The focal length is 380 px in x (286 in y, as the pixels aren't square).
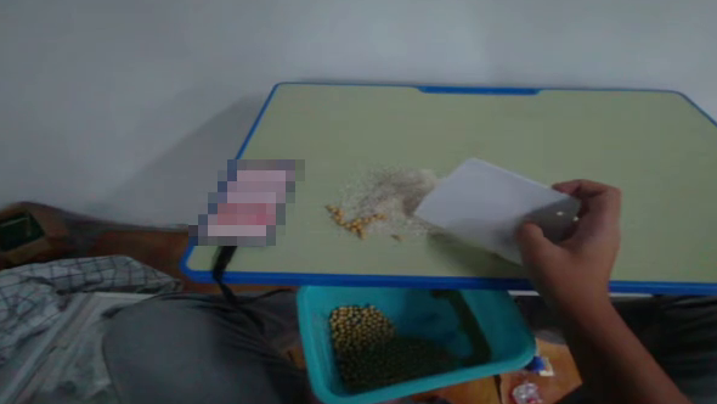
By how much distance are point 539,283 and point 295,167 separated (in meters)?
0.296

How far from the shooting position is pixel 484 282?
13.37 inches

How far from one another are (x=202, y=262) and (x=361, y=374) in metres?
0.208

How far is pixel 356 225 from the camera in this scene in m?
0.374

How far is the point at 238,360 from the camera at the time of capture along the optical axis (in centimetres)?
42.8

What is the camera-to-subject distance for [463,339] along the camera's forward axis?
38.9 cm

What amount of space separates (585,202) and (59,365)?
1.067 metres

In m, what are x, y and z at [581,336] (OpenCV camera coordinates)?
(0.163, 0.131, 0.264)

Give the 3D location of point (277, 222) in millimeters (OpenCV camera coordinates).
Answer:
(-77, 27, 379)

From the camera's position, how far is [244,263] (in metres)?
0.349

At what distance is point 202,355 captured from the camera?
16.61 inches

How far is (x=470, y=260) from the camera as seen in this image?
1.137 ft

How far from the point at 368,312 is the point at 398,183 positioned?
0.634ft

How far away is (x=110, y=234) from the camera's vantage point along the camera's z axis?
1298mm

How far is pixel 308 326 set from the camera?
1.079ft

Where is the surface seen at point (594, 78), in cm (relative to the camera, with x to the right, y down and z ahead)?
(33.3, -23.0, 52.5)

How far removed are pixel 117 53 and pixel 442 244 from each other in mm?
795

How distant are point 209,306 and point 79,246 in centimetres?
92.1
